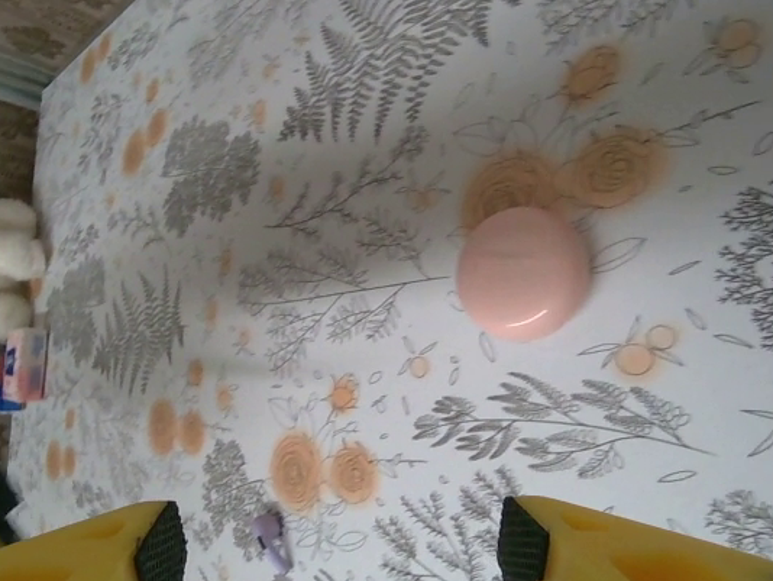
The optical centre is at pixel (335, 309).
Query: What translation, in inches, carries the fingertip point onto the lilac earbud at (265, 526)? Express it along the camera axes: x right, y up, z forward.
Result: (-1.5, -3.2, 8.2)
